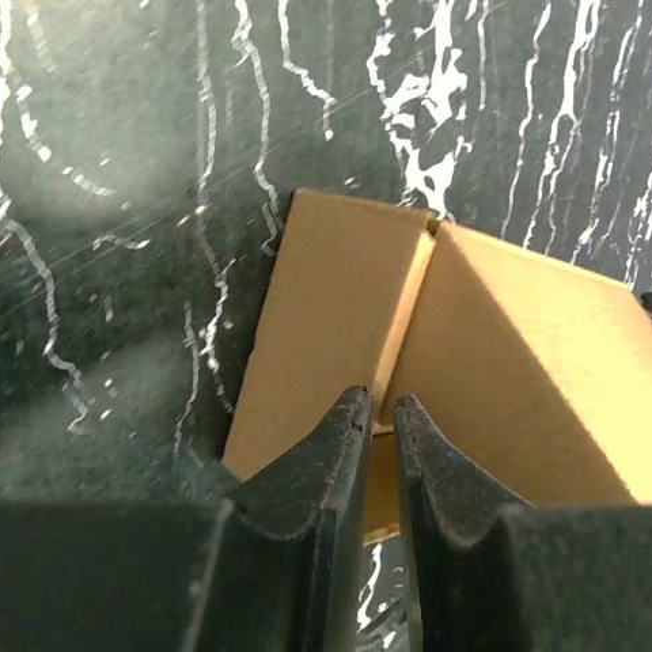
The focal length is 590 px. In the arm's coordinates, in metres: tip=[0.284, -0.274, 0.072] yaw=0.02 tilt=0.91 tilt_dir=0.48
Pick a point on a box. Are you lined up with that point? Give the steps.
Box: at (417, 309)
Spot straight below the gripper: (300, 359)
Error right in the image ~ 0.018 m
Error up in the image ~ 0.018 m
Image right, in the arm's axes = (cos(yaw), sin(yaw)) = (cos(0.02), sin(0.02)) = (1.000, 0.020)
Image up, in the arm's axes = (-sin(yaw), cos(yaw)) = (-0.020, 1.000)
Move = error right * image right + error up * image up = 0.018 * (1.000, 0.020) + 0.018 * (-0.020, 1.000) = (0.018, 0.018) m
Target = tip + move = (0.284, -0.274) + (0.018, 0.018) = (0.302, -0.256) m
Length of the move = sqrt(0.018**2 + 0.018**2) = 0.025 m
Lined up (within 0.02 m)? 0.025 >= 0.02, so no
